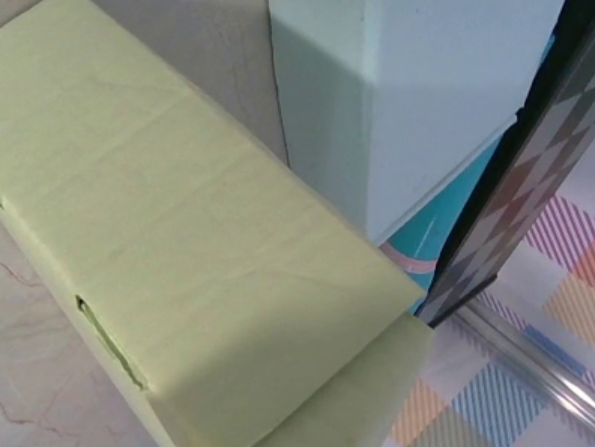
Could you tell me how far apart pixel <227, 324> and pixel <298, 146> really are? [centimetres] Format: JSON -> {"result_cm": 13.9}
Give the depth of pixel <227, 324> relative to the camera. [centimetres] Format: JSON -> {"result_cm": 9.2}
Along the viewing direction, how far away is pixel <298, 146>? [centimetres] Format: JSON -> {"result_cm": 22.3}
